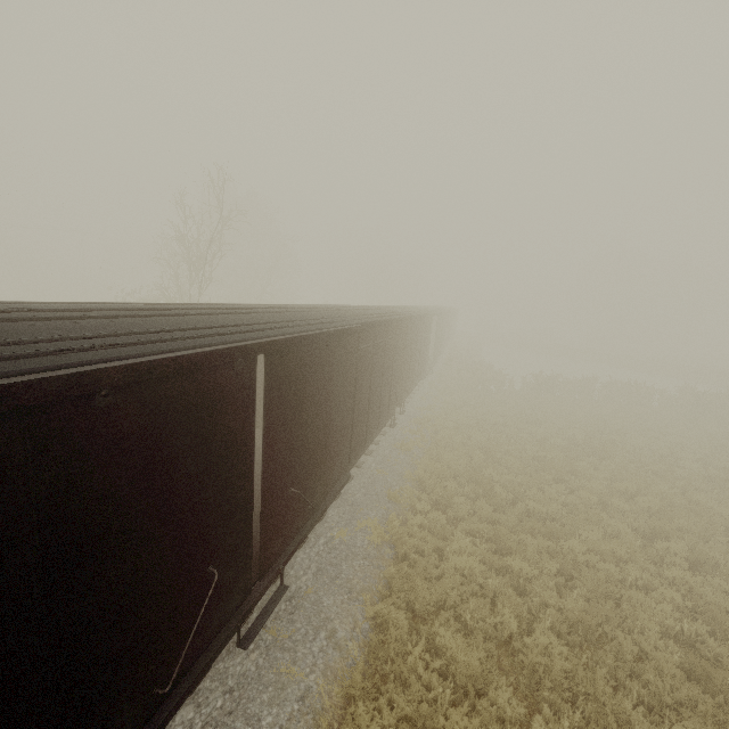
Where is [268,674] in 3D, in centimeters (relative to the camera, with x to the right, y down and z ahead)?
(-141, 455, 534)

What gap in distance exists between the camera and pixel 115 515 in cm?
285

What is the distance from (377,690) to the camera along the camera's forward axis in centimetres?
571

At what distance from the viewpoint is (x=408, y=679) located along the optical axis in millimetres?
5758

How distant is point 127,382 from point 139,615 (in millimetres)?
2167

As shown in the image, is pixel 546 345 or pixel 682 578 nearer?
pixel 682 578

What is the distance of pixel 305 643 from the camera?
5871mm

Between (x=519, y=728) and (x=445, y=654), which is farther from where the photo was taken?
(x=445, y=654)

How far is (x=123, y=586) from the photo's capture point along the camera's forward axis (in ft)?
9.84

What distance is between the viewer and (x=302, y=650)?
18.8 feet

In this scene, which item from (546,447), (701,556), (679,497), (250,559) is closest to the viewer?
(250,559)

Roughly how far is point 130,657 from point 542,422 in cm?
1923

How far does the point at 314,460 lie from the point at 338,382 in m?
1.65

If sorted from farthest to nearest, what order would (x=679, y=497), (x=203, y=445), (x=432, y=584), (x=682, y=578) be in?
(x=679, y=497), (x=682, y=578), (x=432, y=584), (x=203, y=445)

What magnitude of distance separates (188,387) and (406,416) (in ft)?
47.8

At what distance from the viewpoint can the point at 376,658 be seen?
622 cm

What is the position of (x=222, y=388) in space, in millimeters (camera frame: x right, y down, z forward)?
(-1515, 262, 3895)

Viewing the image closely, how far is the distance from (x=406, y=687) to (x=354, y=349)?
5988mm

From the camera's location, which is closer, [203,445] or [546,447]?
[203,445]

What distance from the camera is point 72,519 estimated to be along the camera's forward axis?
252 centimetres

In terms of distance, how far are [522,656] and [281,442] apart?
17.1ft
